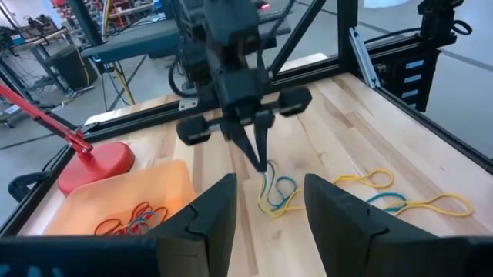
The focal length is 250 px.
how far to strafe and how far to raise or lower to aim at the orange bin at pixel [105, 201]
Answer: 0.246 m to the left and 0.176 m down in the end effector's frame.
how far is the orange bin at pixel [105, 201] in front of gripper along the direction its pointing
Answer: Still 0.250 m.
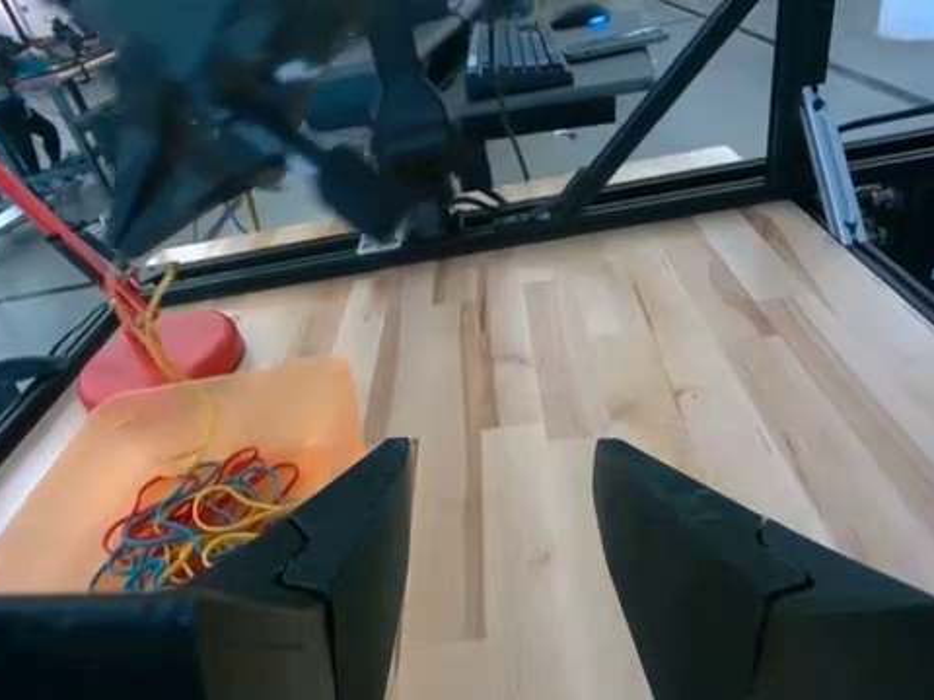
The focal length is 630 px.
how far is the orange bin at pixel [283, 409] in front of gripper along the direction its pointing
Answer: Still 0.305 m.
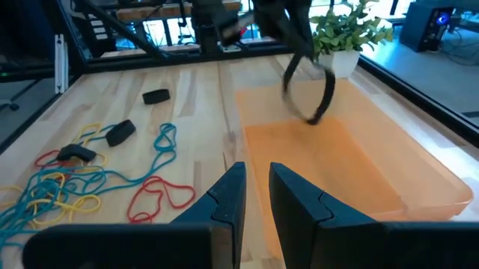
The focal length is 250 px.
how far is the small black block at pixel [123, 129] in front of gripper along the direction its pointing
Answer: Still 0.285 m.
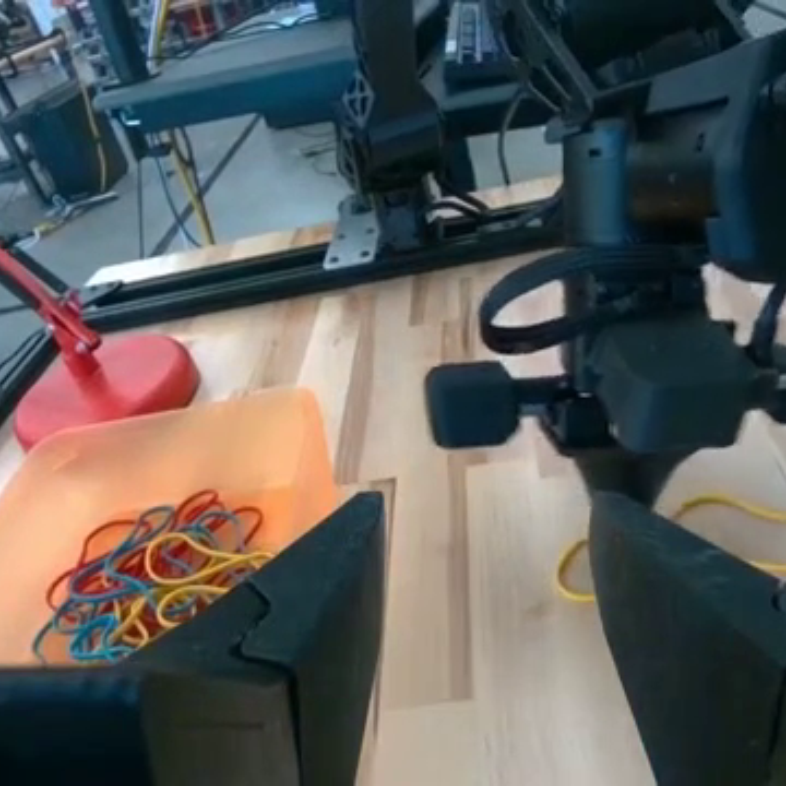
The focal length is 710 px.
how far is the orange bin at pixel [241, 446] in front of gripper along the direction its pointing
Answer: Still 0.308 m.
